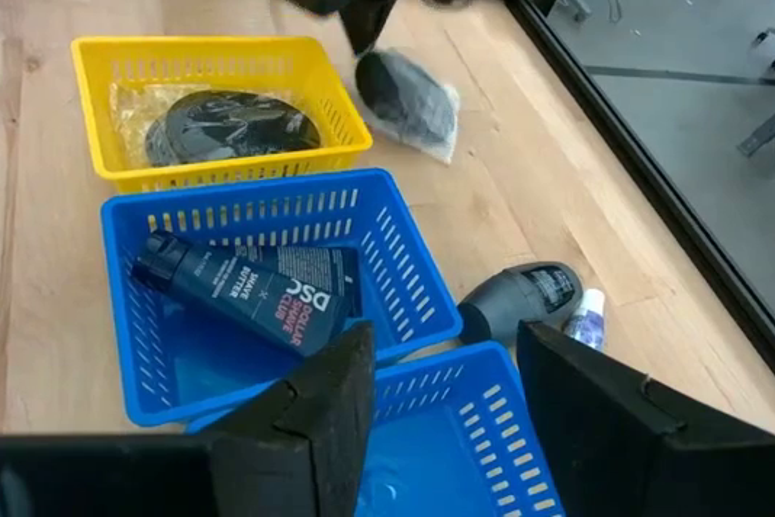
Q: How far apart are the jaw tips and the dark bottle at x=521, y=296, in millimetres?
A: 183 mm
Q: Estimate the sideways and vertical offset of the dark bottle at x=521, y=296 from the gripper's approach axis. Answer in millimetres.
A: 62 mm to the right / 64 mm down
